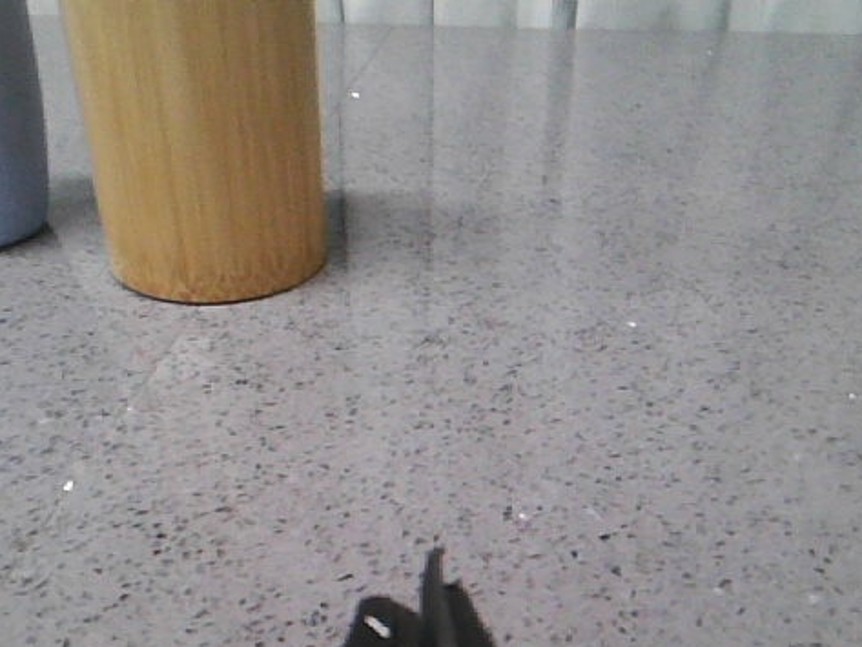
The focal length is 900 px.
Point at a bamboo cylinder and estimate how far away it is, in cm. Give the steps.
Position in the image: (195, 90)
Edge pixels: (92, 153), (319, 142)
Size in the image = √((319 − 92)² + (153 − 142)²) = 227 px
True size ≈ 7.6 cm
Depth = focal length × true size / size in the image = 900 × 7.6 / 227 = 30.1 cm
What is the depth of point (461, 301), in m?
0.316
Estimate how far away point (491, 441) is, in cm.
24.5
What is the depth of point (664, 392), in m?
0.266
